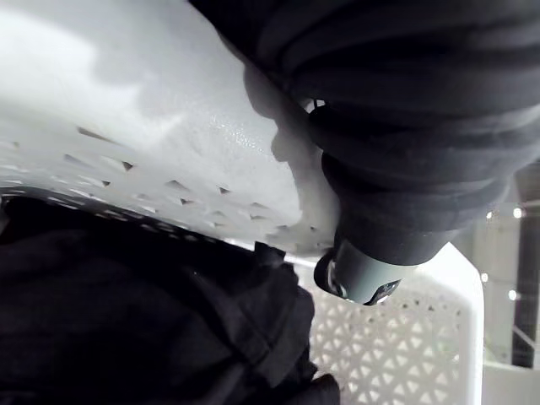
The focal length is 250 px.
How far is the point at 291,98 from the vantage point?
7.5cm

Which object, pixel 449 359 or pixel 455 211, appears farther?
pixel 449 359

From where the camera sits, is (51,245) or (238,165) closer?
(238,165)

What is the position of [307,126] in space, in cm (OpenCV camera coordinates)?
(0.9, -2.3, 7.2)

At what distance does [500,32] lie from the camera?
0.038m

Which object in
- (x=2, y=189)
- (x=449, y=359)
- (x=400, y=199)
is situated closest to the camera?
(x=400, y=199)

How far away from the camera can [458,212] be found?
0.066 m

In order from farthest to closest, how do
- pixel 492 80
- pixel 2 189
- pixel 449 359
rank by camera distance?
1. pixel 449 359
2. pixel 2 189
3. pixel 492 80

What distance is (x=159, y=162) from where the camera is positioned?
0.065m

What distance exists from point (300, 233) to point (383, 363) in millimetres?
152

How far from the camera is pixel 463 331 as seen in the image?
16.7cm

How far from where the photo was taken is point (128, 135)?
0.057 metres

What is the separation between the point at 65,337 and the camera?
0.383 ft

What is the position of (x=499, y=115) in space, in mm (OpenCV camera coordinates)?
(41, -17, 47)

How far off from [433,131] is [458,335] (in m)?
0.177

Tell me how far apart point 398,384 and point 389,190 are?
7.13 inches

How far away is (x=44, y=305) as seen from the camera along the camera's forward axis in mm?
118

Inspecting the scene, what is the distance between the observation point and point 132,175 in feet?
0.255

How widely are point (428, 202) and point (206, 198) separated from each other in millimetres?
65

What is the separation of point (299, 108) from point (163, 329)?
0.409ft

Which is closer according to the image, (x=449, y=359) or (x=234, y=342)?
(x=234, y=342)

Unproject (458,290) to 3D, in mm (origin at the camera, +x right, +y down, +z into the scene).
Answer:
(119, 53, 166)

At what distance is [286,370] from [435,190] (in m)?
0.146
